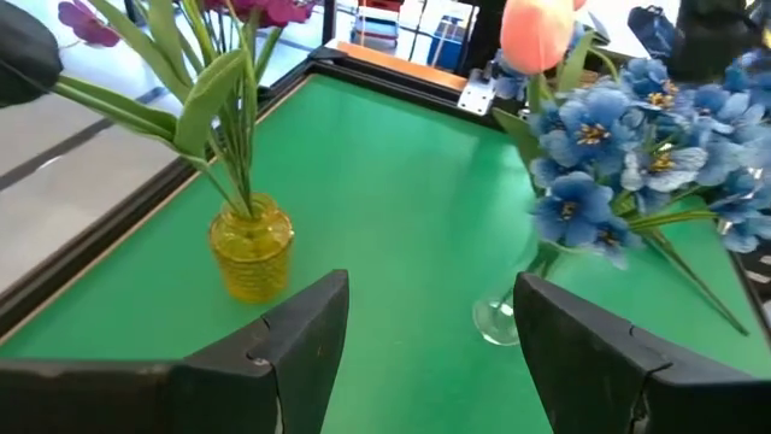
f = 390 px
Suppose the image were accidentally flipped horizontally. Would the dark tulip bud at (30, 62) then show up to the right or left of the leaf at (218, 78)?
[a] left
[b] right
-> [b] right
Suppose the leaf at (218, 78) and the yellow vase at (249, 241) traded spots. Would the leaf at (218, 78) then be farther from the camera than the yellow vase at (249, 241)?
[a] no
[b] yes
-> [b] yes
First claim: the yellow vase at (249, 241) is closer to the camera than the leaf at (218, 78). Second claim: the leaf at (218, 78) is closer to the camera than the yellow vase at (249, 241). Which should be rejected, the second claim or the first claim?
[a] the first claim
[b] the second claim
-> [a] the first claim
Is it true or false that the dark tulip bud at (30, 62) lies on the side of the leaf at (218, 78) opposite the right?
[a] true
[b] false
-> [a] true
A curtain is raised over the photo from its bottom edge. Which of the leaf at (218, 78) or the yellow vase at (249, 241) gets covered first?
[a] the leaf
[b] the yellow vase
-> [b] the yellow vase
